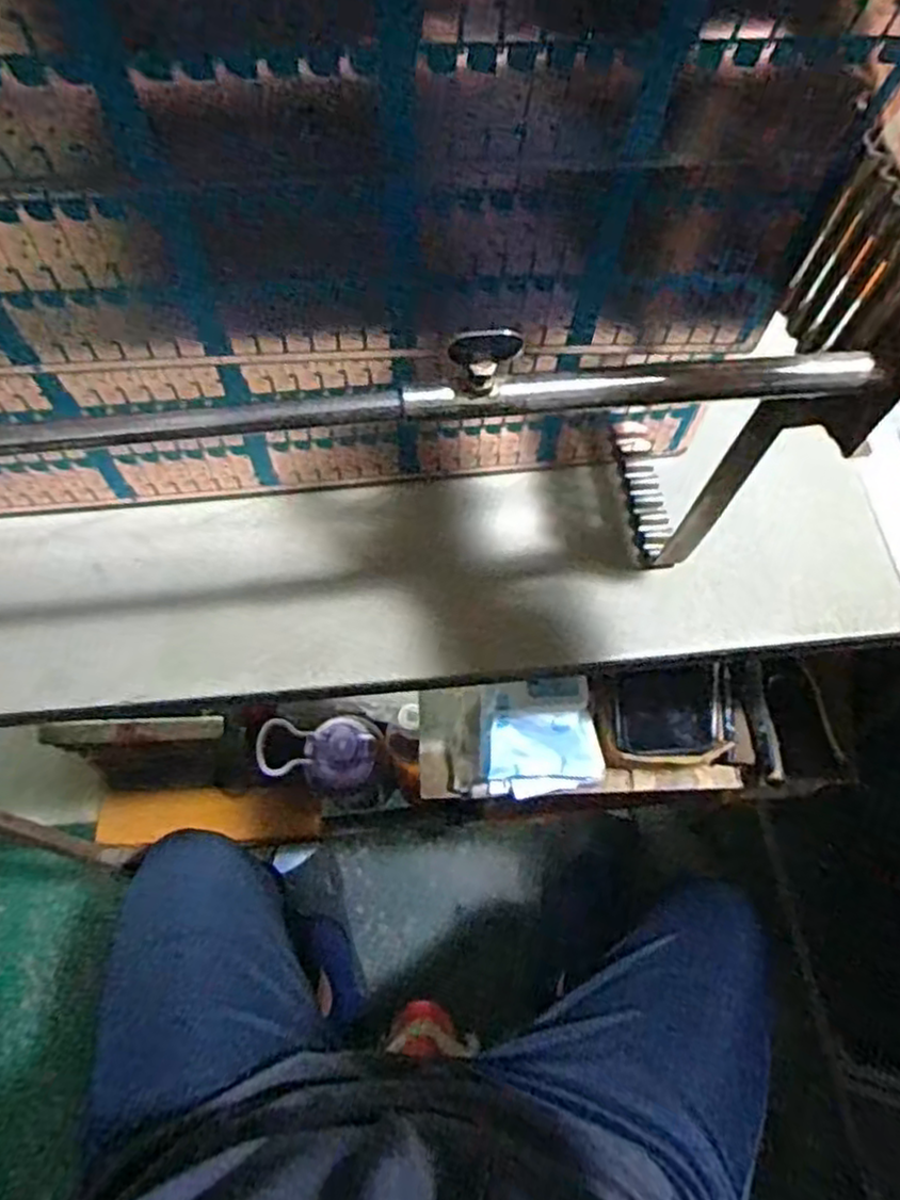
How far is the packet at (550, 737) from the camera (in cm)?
60.6
